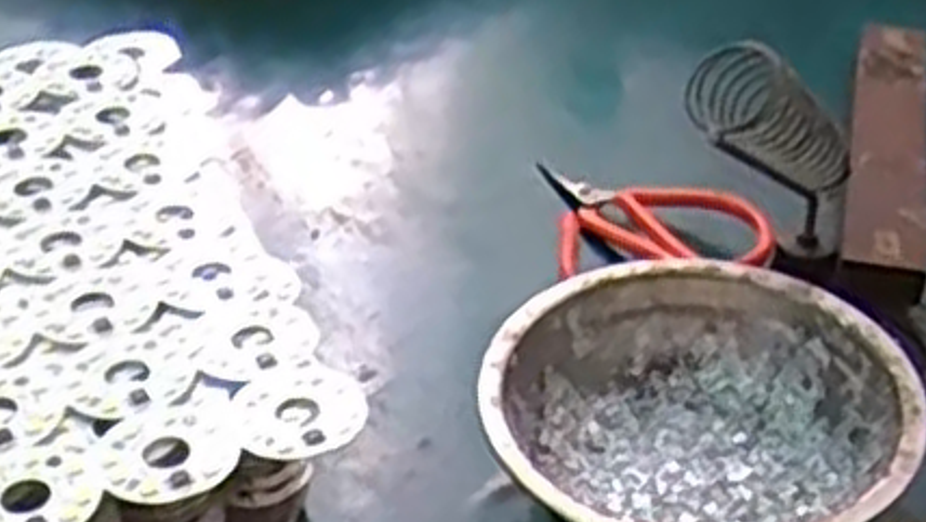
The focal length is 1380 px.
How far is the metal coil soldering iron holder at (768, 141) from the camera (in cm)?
45.5
